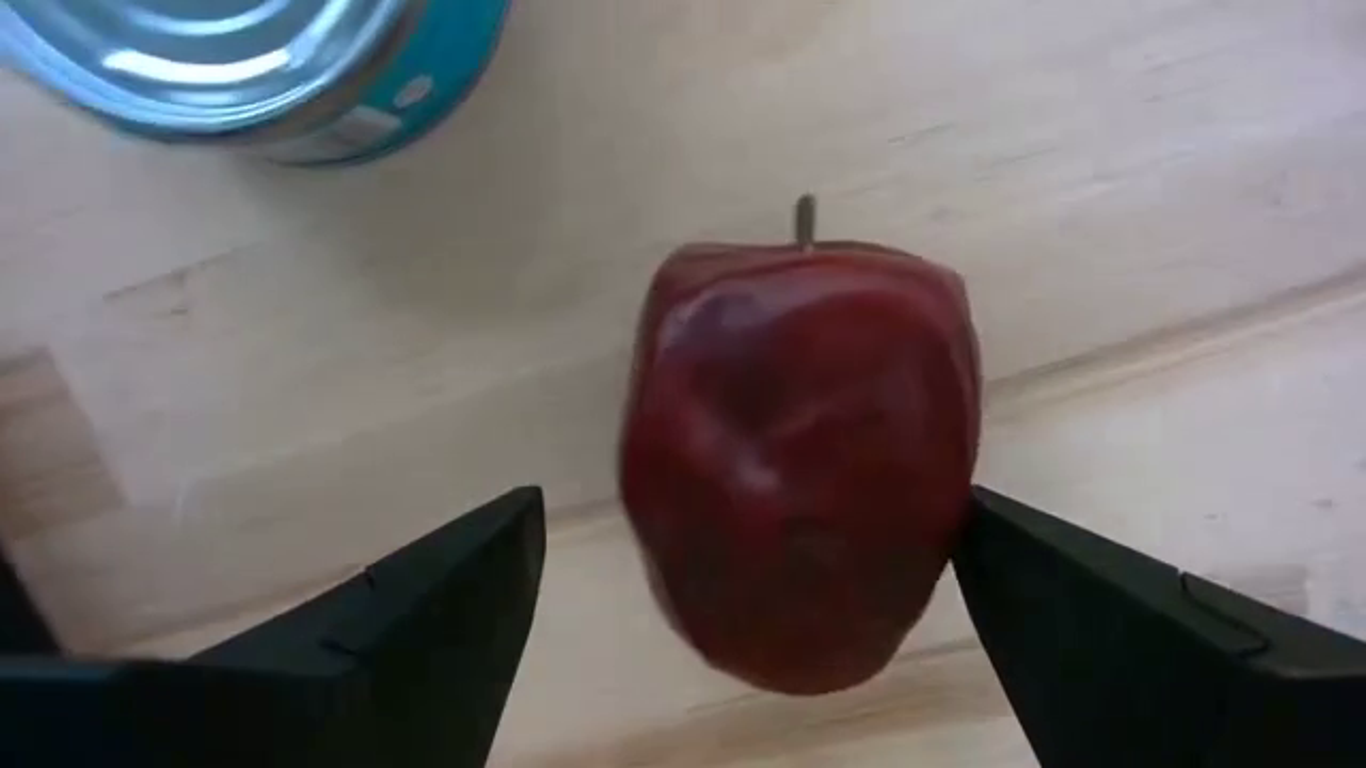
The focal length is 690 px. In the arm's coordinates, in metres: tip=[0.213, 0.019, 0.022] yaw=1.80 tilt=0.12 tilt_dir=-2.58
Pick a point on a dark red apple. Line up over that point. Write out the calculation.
Dark red apple: pixel (801, 461)
Where the gripper would land: (752, 511)
Error right in the image ≈ 0.005 m
Error up in the image ≈ 0.014 m
Image right, in the arm's axes = (cos(yaw), sin(yaw)) = (cos(1.80), sin(1.80)) = (-0.227, 0.974)
Image up, in the arm's axes = (-sin(yaw), cos(yaw)) = (-0.974, -0.227)
Move = error right * image right + error up * image up = 0.005 * (-0.227, 0.974) + 0.014 * (-0.974, -0.227) = (-0.015, 0.002) m
Target = tip + move = (0.213, 0.019) + (-0.015, 0.002) = (0.198, 0.021) m
Length of the move = sqrt((-0.015)^2 + 0.002^2) = 0.015 m
Lined up already (within 0.02 m)? 0.015 < 0.02, so yes
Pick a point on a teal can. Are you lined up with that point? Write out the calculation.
Teal can: pixel (255, 62)
Where the gripper would land: (752, 511)
Error right in the image ≈ -0.075 m
Error up in the image ≈ 0.069 m
Image right, in the arm's axes = (cos(yaw), sin(yaw)) = (cos(1.80), sin(1.80)) = (-0.227, 0.974)
Image up, in the arm's axes = (-sin(yaw), cos(yaw)) = (-0.974, -0.227)
Move = error right * image right + error up * image up = -0.075 * (-0.227, 0.974) + 0.069 * (-0.974, -0.227) = (-0.050, -0.089) m
Target = tip + move = (0.213, 0.019) + (-0.050, -0.089) = (0.163, -0.070) m
Length of the move = sqrt((-0.050)^2 + (-0.089)^2) = 0.102 m
Lined up (within 0.02 m)? 0.102 >= 0.02, so no
